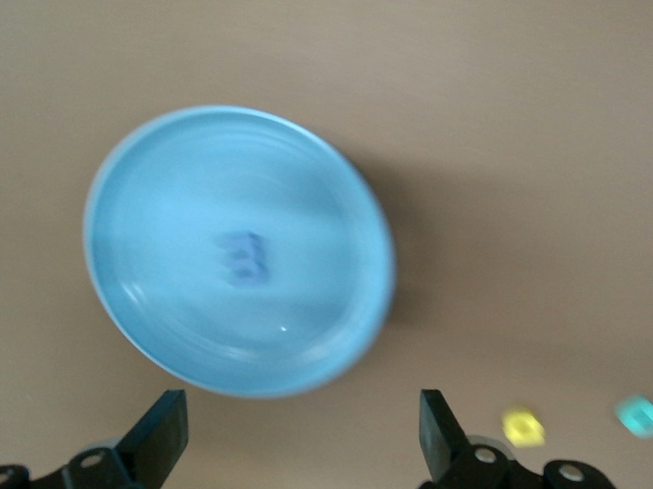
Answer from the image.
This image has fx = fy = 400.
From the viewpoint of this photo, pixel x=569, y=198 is 248 mm away.
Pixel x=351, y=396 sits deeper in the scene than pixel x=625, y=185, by 67 mm.
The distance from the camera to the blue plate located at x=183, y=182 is 255 mm.
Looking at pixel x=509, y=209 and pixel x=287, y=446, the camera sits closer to pixel x=509, y=209.
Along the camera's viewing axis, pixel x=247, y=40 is 230 mm out.
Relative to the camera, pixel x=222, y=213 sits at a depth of 261 mm.
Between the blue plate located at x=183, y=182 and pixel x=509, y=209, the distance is 211 mm.
